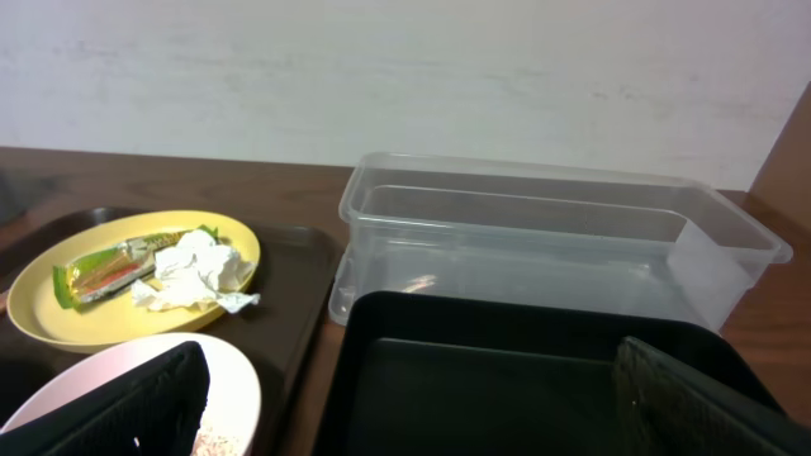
### Along the direction of approach, how far does the yellow plate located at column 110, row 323 lie ahead of the tips?
0.182 m.

### Sideways, where's the yellow plate compared to the fingertips?
Left by 0.226 m.

